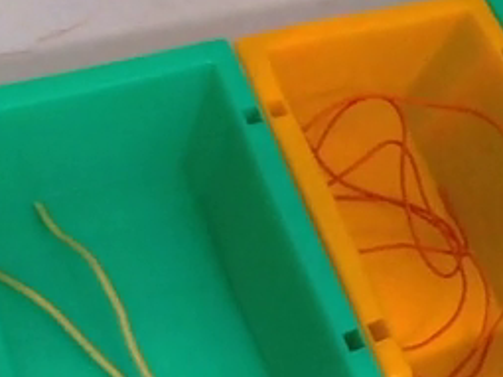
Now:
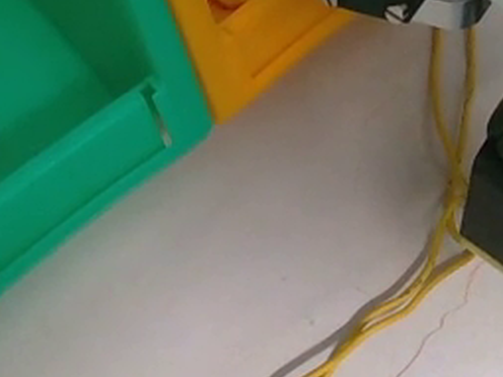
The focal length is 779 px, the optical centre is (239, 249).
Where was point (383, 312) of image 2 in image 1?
out of view
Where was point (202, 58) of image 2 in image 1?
out of view
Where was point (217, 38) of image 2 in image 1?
out of view
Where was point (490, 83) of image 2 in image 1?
out of view
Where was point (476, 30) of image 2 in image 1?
out of view
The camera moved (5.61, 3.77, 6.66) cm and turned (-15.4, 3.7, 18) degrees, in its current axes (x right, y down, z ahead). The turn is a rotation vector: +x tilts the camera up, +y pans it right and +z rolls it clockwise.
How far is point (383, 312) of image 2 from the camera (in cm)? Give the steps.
Match in image 1: out of view, so can't triangulate
Depth by eye: about 27.3 cm
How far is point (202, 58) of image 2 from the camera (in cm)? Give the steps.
Match in image 1: out of view, so can't triangulate
Depth by eye: about 22.2 cm
